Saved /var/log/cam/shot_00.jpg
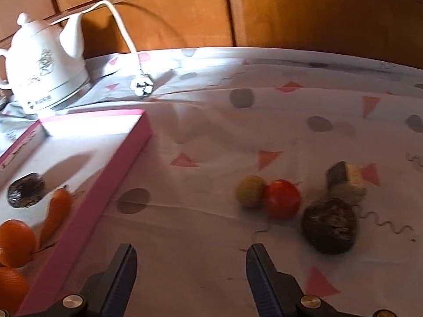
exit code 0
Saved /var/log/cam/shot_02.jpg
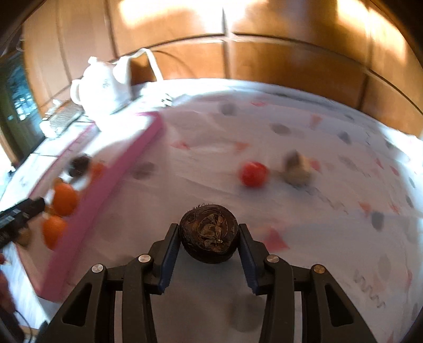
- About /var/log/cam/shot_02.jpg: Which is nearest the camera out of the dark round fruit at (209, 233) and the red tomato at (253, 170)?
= dark round fruit
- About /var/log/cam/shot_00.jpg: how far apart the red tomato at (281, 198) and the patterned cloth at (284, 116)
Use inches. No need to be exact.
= 5
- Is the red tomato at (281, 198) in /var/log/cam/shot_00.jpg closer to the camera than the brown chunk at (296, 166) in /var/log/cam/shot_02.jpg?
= No
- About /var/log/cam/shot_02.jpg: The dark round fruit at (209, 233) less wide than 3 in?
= Yes
